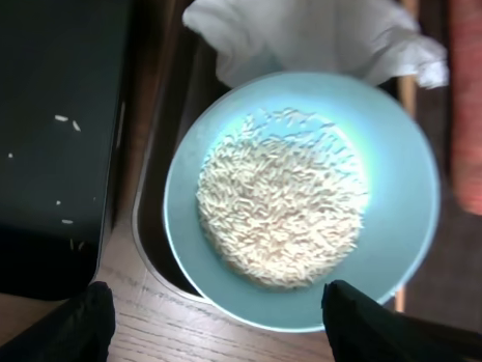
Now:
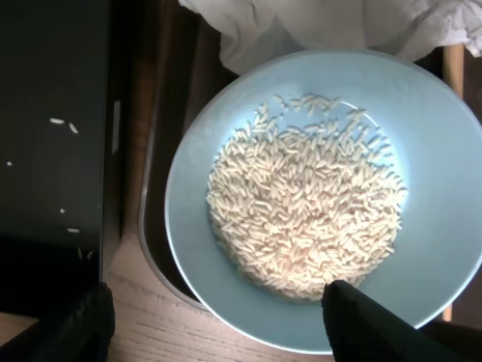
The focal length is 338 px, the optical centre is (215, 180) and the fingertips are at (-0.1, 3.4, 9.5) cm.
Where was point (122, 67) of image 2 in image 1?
[128, 74]
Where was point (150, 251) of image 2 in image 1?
[142, 243]
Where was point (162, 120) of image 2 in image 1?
[160, 124]
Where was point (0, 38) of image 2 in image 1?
[14, 40]
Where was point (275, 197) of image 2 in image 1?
[257, 195]
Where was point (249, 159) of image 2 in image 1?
[235, 161]
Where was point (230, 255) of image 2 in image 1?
[215, 246]
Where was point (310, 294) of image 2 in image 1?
[284, 282]
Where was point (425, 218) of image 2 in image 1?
[384, 218]
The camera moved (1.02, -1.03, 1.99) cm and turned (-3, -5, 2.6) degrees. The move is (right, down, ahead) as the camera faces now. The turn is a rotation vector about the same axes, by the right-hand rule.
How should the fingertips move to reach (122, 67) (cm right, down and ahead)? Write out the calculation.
Same point in image 1: (128, 74)
Lens distortion: small
Without the rotation = (128, 74) rotated by (3, 5, -2.6) degrees = (153, 60)
Shift in x = 153 - 122 = 31 px
Pixels from centre = 153 - 215 = -62 px
Depth = (focal length · move right - pixels from centre · move ahead) / shift = (338 · 1.02 - (-62) · 1.99) / 31 = (344.76 - (-123.38)) / 31 = 468.14 / 31 = 15.1 cm
Right of the camera = (x - centre x) · depth / focal length = (122 - 215) · 15.1 / 338 = -4.2 cm
Down from the camera = (y - centre y) · depth / focal length = (67 - 180) · 15.1 / 338 = -5.0 cm
Offset = (right, down, depth) - fingertips = (-4.2, -5.0, 15.1) - (-0.1, 3.4, 9.5) = (-4.1, -8.4, 5.6) cm
Would closing now pinch that exact spot? no
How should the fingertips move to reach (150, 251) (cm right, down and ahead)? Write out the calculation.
Same point in image 1: (142, 243)
Lens distortion: small
Without the rotation = (142, 243) rotated by (3, 5, -2.6) degrees = (175, 227)
Shift in x = 175 - 150 = 25 px
Pixels from centre = 175 - 215 = -40 px
Depth = (focal length · move right - pixels from centre · move ahead) / shift = (338 · 1.02 - (-40) · 1.99) / 25 = (344.76 - (-79.6)) / 25 = 424.36 / 25 = 17.0 cm
Right of the camera = (x - centre x) · depth / focal length = (150 - 215) · 17.0 / 338 = -3.3 cm
Down from the camera = (y - centre y) · depth / focal length = (251 - 180) · 17.0 / 338 = 3.6 cm
Offset = (right, down, depth) - fingertips = (-3.3, 3.6, 17.0) - (-0.1, 3.4, 9.5) = (-3.2, 0.2, 7.5) cm
Would closing now pinch that exact spot? no
